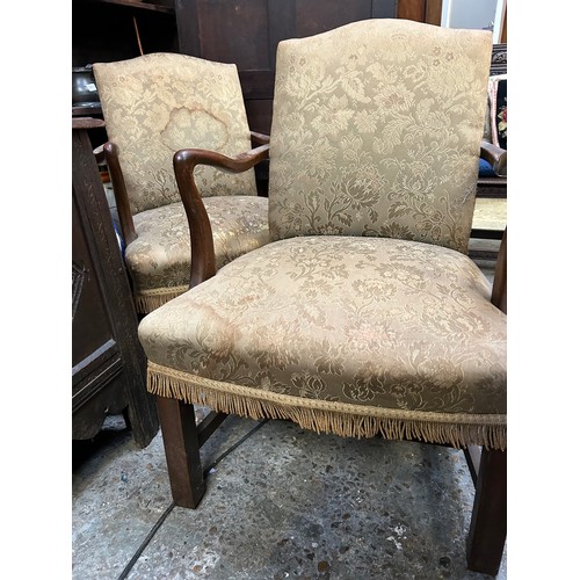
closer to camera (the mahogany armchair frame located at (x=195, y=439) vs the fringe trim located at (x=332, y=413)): the fringe trim
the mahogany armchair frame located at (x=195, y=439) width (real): 77 cm
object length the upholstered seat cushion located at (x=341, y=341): 59 cm
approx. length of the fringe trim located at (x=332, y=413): 58 cm
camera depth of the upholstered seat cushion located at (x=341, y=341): 95 cm
